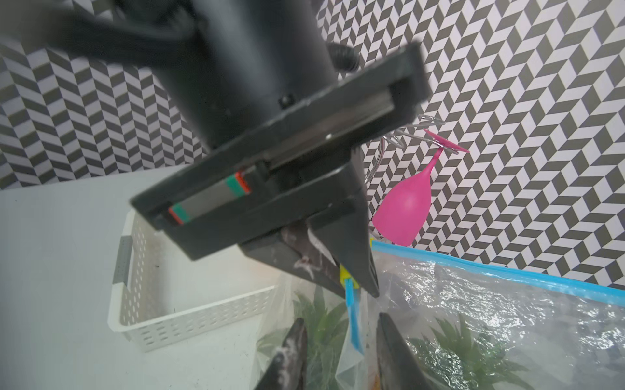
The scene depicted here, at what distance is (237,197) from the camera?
0.067 meters

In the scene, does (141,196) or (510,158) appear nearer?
(141,196)

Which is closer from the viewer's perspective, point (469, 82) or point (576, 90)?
point (576, 90)

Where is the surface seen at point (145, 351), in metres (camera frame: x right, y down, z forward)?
(-0.238, 0.189, 0.294)

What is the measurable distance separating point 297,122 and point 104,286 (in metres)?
0.471

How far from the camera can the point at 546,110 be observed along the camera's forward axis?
36.9 cm

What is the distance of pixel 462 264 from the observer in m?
0.203

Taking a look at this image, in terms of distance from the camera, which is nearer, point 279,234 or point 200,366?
point 279,234

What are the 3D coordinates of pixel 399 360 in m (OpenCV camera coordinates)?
(0.023, 0.044, 0.065)

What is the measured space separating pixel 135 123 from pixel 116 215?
0.735ft

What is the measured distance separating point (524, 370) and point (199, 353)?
1.224 feet

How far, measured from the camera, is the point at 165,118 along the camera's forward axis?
1.862 ft

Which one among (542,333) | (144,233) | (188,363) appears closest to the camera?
(542,333)

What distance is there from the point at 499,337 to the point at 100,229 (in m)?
0.620

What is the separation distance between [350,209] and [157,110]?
2.197ft

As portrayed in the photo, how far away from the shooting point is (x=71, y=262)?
0.360 meters

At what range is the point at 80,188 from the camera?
0.472m

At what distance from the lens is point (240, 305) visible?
32.8cm

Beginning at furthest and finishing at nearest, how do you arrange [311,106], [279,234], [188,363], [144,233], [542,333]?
1. [144,233]
2. [188,363]
3. [542,333]
4. [279,234]
5. [311,106]

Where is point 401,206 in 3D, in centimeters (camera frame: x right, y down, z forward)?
(12.6, 0.8, 35.1)

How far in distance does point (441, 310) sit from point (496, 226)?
1.196 feet

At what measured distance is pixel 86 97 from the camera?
17.88 inches

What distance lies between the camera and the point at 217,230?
0.074 meters
